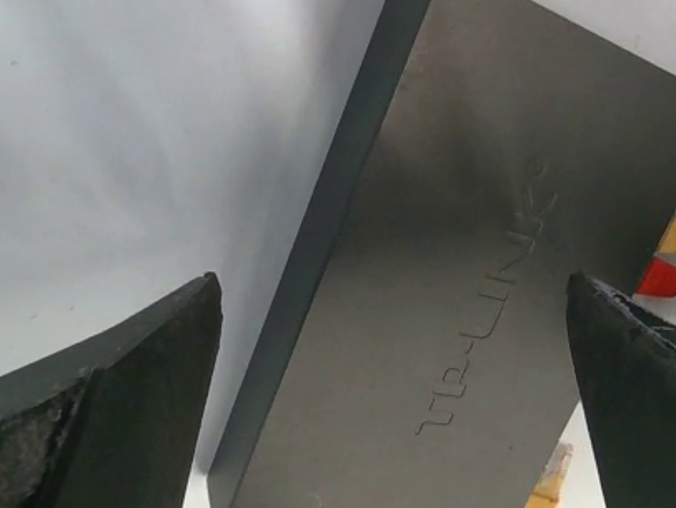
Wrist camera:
What distance is pixel x=114, y=378 from the camera at, in mm?
99
How far is pixel x=17, y=445 from pixel x=35, y=40, in mm?
96
How do the smooth pale counter at x=62, y=10 and pixel x=237, y=405 compare, which is closer to the camera?
smooth pale counter at x=62, y=10
the camera and pixel x=553, y=322 more than 300 millimeters apart? Return a boolean.
false
